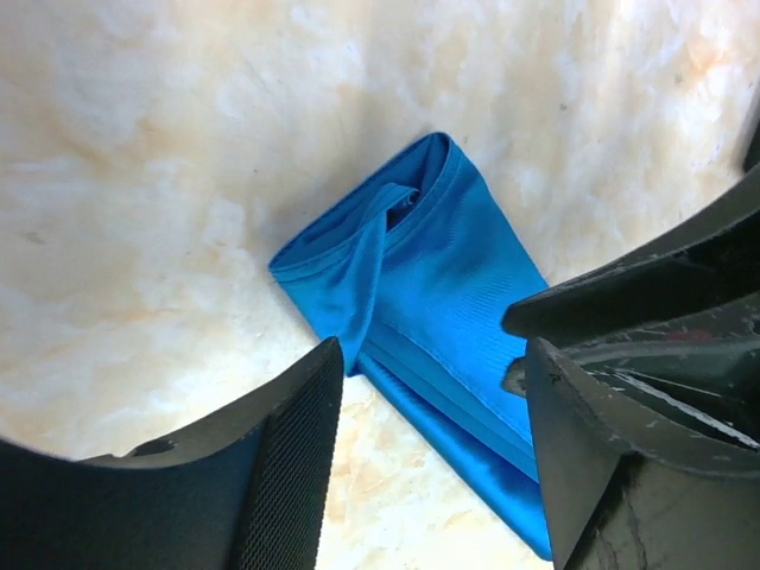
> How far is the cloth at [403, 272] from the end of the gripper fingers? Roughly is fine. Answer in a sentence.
Right now, the cloth is 0.07 m from the gripper tips.
